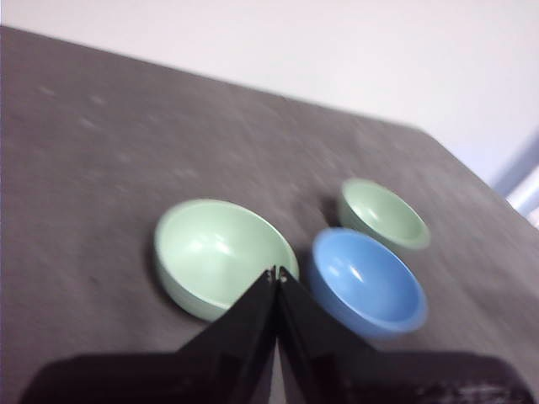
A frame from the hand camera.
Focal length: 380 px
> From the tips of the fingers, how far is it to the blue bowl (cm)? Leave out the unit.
37.9
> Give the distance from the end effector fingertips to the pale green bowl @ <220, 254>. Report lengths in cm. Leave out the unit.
29.6
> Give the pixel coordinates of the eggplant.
not in the image
